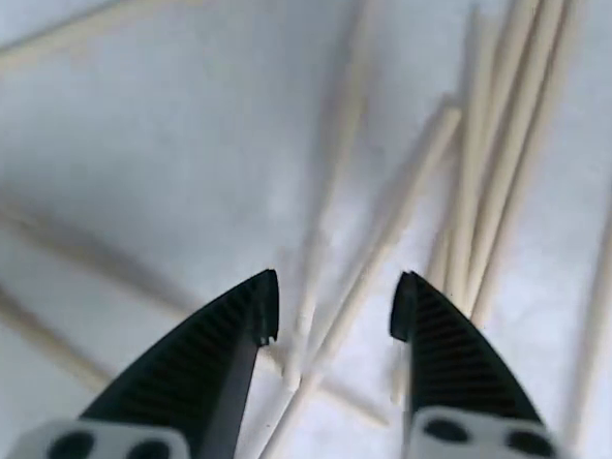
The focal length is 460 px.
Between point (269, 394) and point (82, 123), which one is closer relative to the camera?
point (82, 123)

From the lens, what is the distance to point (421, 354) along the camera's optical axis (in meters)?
0.096

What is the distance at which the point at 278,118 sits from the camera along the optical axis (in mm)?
136

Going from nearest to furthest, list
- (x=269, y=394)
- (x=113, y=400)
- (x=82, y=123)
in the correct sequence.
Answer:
(x=113, y=400) < (x=82, y=123) < (x=269, y=394)

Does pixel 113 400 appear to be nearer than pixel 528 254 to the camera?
Yes

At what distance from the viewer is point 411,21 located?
135 mm

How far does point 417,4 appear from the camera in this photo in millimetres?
134

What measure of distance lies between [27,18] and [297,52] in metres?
0.073

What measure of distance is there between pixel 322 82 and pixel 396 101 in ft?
0.075

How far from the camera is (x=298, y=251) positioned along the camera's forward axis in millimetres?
145

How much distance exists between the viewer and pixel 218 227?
14.1 cm

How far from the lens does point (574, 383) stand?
0.162 m

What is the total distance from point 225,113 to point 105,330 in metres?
0.076

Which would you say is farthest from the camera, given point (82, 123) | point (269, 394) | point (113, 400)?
point (269, 394)

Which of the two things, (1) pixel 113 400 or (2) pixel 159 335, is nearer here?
(1) pixel 113 400

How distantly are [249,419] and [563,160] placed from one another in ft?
0.430

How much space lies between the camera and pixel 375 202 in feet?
0.470

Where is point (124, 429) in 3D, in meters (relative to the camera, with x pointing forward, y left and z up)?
(0.074, 0.029, -0.032)

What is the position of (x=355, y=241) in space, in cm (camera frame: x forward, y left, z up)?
(14.5, -1.5, -0.4)

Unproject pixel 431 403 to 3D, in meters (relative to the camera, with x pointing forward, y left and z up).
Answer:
(0.083, -0.022, -0.031)

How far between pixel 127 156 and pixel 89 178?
0.013 metres

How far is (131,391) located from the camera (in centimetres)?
8.8

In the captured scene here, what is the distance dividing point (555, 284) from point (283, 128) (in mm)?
102
